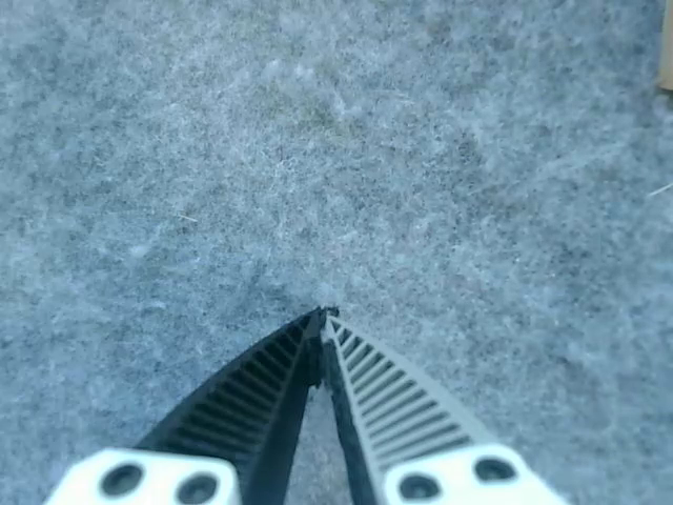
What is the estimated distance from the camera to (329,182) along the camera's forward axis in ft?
0.445

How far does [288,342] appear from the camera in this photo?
0.115 m

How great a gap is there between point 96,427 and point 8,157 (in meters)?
0.083

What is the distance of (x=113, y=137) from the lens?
0.459ft

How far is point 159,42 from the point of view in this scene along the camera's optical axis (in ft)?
0.466

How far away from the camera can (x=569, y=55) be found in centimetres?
13.5

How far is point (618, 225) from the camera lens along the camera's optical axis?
5.12 inches

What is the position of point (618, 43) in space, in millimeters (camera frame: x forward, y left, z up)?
(135, -80, 60)

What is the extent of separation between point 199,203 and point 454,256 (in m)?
0.074

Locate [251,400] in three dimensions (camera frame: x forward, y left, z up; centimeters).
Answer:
(9.4, 1.7, -2.9)

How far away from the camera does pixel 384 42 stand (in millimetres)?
139

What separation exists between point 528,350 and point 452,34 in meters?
0.092

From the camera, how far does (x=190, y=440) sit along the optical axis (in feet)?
0.269

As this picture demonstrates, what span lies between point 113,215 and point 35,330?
0.039 meters
